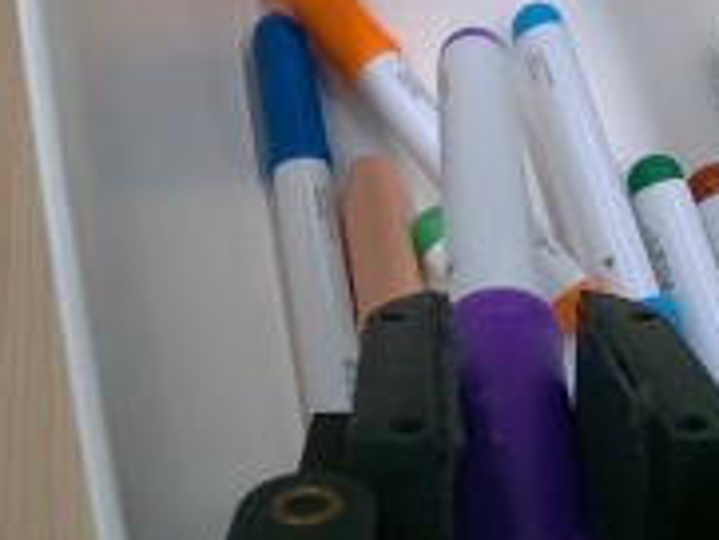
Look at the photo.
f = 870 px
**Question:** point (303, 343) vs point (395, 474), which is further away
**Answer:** Point (303, 343)

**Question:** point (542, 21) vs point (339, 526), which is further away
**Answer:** Point (542, 21)

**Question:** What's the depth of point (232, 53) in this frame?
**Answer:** Around 242 millimeters

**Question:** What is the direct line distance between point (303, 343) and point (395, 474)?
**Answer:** Around 149 millimeters

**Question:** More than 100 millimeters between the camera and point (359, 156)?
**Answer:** Yes

